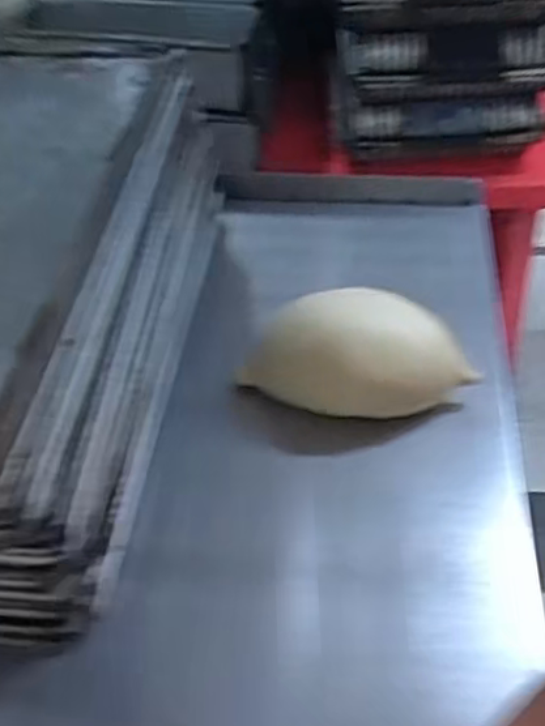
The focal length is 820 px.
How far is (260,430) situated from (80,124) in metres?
0.261

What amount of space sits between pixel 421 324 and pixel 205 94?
0.631 meters

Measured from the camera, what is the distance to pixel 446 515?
0.541 m

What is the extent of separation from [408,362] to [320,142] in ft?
2.277

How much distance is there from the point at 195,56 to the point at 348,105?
0.220 meters

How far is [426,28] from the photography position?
3.338 ft

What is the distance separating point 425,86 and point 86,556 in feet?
2.743

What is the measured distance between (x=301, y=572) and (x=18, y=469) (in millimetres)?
201

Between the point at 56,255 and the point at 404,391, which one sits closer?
the point at 56,255

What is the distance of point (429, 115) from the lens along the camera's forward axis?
3.633 feet

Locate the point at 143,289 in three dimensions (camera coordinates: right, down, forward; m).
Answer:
(-0.089, -0.051, 0.574)

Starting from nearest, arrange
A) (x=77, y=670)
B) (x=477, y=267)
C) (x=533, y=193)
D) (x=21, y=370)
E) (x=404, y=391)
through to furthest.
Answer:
(x=21, y=370)
(x=77, y=670)
(x=404, y=391)
(x=477, y=267)
(x=533, y=193)

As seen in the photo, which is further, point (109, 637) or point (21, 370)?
point (109, 637)

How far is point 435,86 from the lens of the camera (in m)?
1.076

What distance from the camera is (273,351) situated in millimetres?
628

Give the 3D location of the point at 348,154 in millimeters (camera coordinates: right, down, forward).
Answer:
(109, -296, 1174)

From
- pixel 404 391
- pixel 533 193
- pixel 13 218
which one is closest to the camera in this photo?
pixel 13 218

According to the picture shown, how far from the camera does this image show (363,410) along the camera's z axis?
59.2cm

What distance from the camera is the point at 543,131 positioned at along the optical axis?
1123mm

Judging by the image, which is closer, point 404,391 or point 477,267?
point 404,391

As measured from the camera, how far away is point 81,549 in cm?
44.7

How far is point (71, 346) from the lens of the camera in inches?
17.66

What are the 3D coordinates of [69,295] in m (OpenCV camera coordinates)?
(-0.115, -0.038, 0.474)
